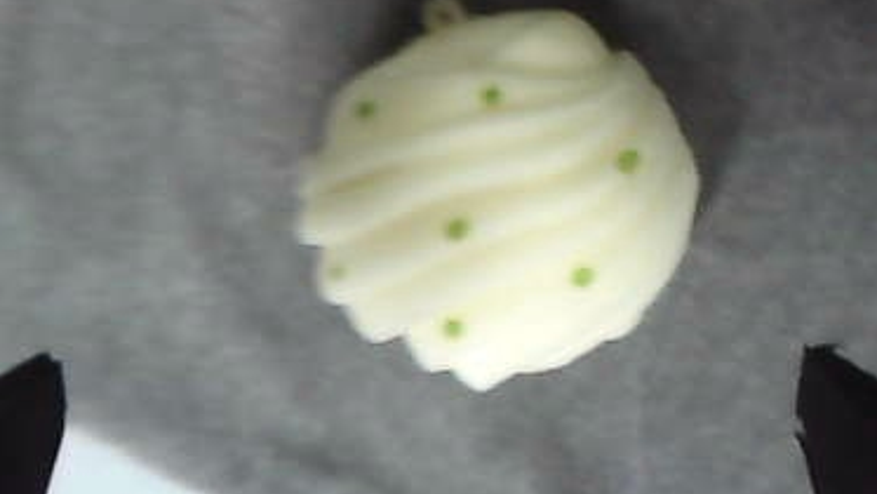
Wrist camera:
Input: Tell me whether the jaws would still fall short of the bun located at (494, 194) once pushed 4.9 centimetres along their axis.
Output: No
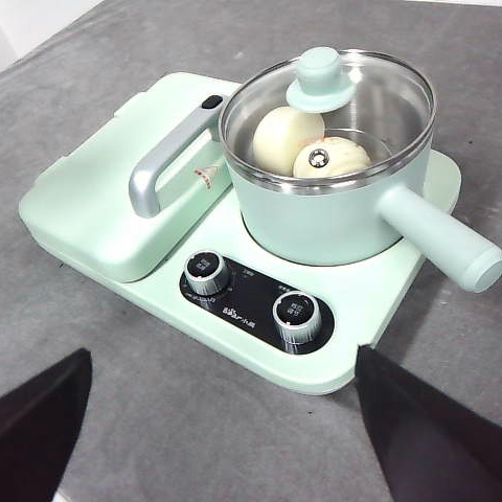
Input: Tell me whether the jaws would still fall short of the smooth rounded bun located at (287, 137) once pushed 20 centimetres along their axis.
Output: Yes
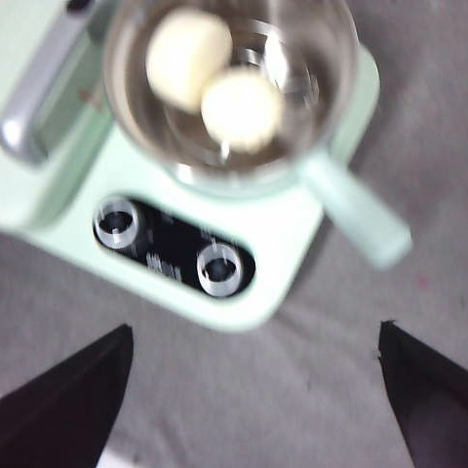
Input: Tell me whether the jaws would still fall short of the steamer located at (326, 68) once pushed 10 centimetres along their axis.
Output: Yes
